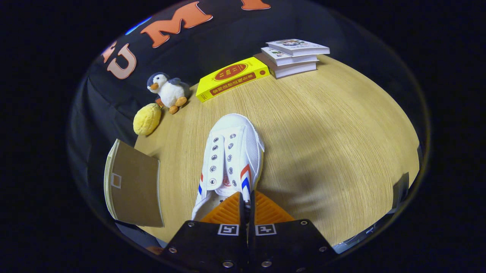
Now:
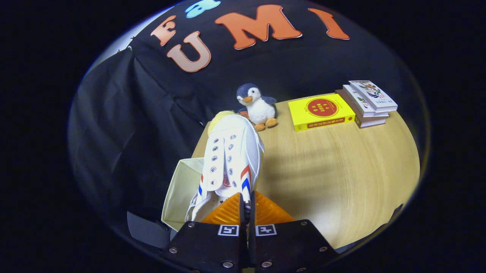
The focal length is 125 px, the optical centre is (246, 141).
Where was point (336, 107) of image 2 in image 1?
[246, 66]
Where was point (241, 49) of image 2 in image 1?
[158, 46]
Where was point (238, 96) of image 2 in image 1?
[147, 86]
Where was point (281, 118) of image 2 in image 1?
[193, 95]
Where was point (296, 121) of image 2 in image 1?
[199, 91]
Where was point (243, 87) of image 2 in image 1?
[151, 76]
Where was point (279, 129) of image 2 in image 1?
[189, 106]
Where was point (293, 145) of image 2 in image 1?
[196, 116]
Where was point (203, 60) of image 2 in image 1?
[131, 65]
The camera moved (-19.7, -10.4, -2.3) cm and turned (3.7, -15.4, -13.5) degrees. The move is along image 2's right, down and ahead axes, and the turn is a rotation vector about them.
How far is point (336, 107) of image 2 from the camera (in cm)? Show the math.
Same point in image 1: (246, 66)
Lens distortion: too large to triangulate
Depth by eye ≈ 39.0 cm
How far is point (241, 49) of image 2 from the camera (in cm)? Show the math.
Same point in image 1: (158, 46)
Lens distortion: too large to triangulate
Depth by eye ≈ 47.8 cm
